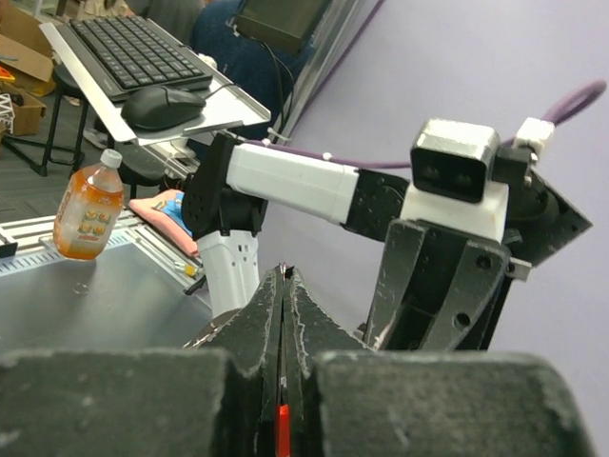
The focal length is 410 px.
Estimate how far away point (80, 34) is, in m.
0.64
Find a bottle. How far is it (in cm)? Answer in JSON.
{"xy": [89, 209], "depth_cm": 66.6}
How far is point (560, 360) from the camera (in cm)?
61.6
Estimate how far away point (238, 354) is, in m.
0.07
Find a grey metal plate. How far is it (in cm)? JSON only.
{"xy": [109, 304], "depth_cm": 67.5}
